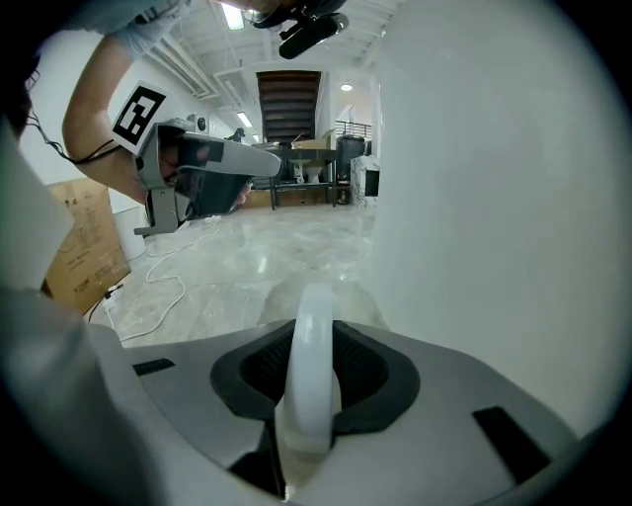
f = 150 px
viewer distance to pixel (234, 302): 18.1 in.
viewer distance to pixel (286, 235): 43.7 in.
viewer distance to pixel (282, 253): 32.3 in.
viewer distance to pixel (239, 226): 55.2 in.
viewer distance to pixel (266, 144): 93.8 in.
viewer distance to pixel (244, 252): 33.1 in.
